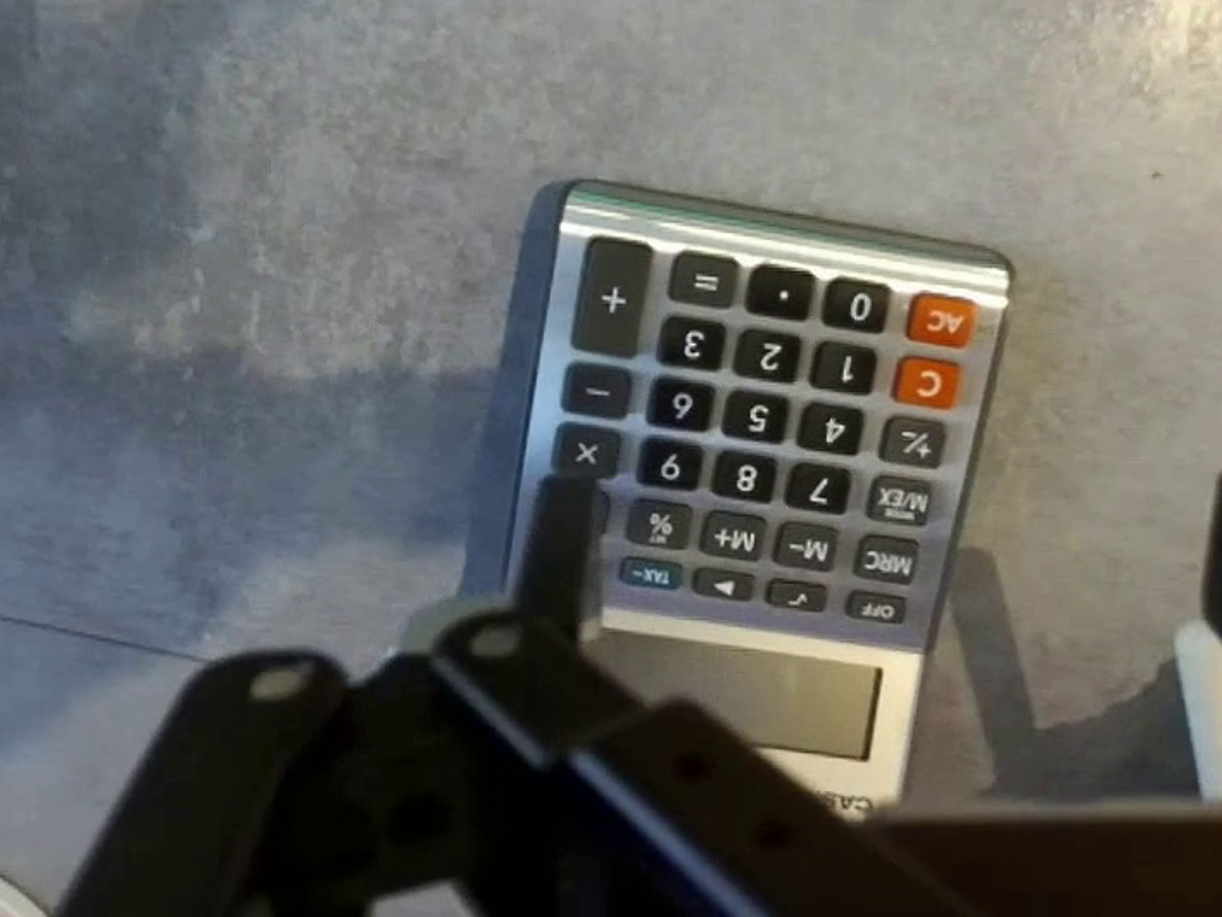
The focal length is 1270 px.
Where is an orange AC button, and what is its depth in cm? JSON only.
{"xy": [941, 323], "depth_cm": 28.0}
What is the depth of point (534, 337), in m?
0.290
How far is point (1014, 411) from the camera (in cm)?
30.0
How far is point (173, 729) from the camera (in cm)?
10.5
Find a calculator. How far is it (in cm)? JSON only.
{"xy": [749, 358], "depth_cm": 28.0}
